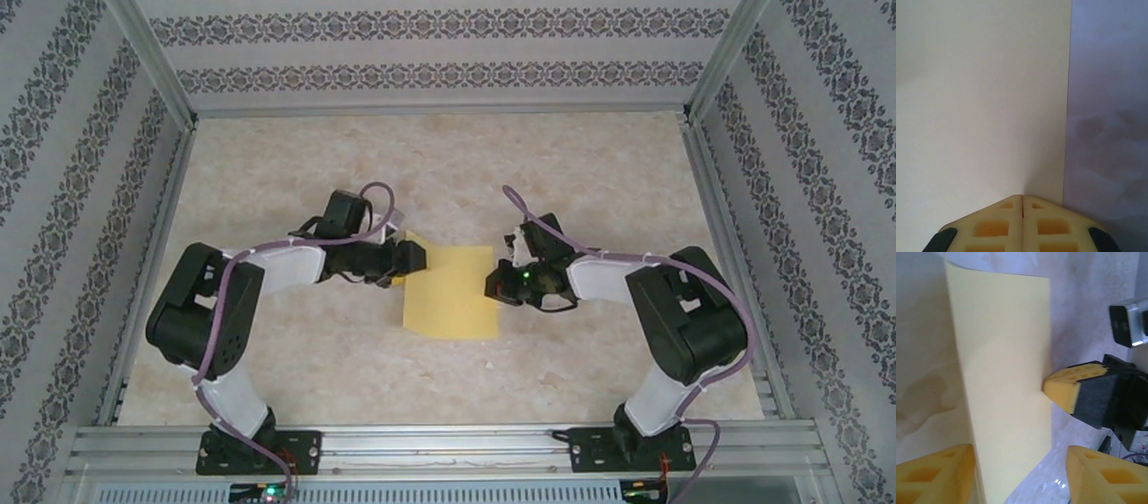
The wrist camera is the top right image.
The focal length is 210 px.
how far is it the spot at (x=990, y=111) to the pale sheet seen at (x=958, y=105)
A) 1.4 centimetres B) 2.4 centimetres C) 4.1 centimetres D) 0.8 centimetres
B) 2.4 centimetres
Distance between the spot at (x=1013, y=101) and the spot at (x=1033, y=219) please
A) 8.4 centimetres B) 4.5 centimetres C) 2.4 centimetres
B) 4.5 centimetres
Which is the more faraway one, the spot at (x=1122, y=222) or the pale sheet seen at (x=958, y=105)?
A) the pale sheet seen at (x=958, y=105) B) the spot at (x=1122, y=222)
A) the pale sheet seen at (x=958, y=105)
